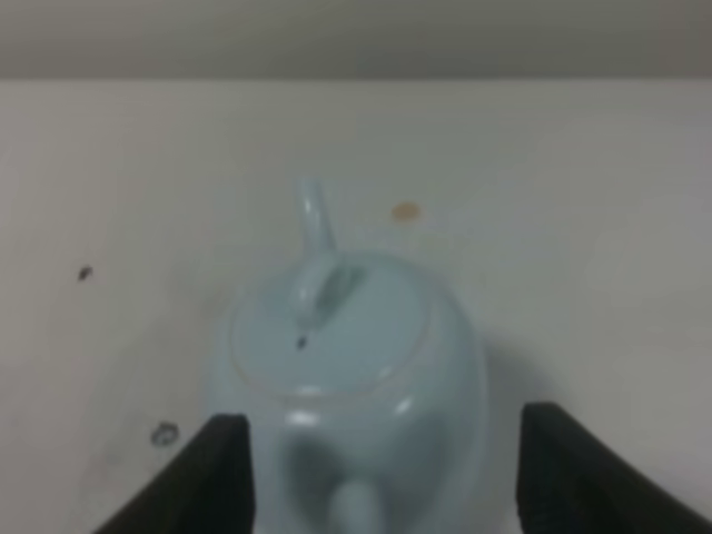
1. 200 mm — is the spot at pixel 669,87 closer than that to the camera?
No
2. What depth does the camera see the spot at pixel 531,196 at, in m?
I'd say 0.307 m.
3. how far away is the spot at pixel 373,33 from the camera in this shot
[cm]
It's roughly 44.0 cm from the lens.
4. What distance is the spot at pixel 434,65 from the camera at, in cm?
Approximately 43.8 cm.
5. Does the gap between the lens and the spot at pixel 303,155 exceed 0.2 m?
Yes
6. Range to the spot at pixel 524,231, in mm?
288 mm or so.
